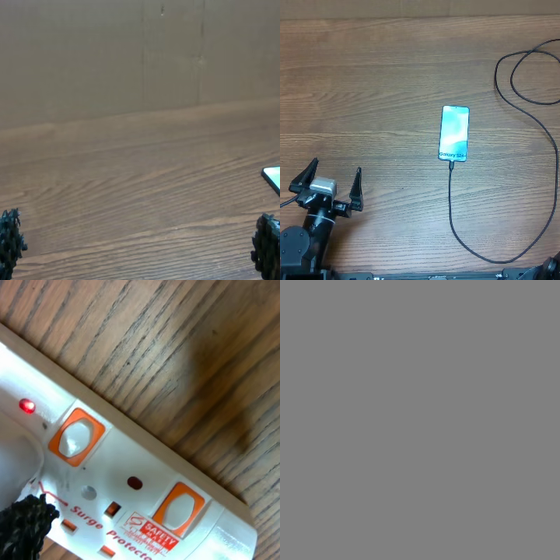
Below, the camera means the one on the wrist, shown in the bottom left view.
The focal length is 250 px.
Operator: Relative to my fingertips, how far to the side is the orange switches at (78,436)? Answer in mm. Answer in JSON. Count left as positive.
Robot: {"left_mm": 39}
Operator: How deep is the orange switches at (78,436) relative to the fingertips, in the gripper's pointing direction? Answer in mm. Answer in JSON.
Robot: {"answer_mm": 22}
